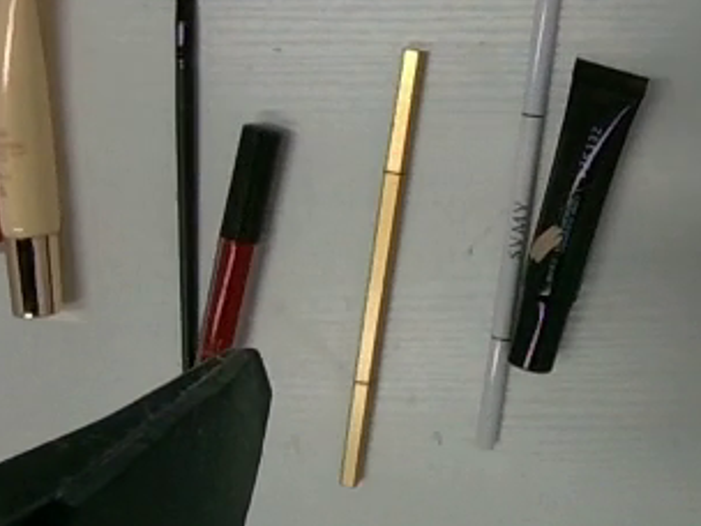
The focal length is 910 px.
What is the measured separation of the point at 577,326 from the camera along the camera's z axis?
291mm

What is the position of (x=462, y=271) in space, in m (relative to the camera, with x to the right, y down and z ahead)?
(0.037, 0.003, 0.300)

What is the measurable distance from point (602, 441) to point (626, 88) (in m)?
0.118

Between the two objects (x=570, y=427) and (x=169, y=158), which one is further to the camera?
(x=169, y=158)

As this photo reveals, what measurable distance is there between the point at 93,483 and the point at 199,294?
9.33 inches

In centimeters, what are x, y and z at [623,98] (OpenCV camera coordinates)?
(8.2, -4.9, 26.3)

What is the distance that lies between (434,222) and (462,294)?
26mm

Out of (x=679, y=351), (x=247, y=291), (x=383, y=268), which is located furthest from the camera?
(x=247, y=291)

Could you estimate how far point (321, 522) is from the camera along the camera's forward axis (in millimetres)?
337

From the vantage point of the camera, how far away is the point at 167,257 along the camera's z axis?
33.2cm

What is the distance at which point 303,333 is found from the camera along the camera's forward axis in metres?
0.322

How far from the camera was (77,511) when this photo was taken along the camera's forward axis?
92 mm

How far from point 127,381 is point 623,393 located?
17.9cm

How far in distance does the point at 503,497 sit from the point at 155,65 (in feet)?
0.620

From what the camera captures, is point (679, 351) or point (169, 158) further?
point (169, 158)

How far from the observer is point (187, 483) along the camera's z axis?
12.2 cm

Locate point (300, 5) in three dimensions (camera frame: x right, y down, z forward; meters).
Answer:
(-0.015, -0.083, 0.297)

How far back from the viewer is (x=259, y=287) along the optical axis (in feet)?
1.062

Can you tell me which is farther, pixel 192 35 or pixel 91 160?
pixel 91 160

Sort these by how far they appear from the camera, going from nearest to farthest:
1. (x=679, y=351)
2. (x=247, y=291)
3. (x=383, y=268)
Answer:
(x=679, y=351) < (x=383, y=268) < (x=247, y=291)

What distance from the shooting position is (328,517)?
33.6 cm

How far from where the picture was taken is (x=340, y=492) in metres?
0.332

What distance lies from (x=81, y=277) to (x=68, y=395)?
0.153ft
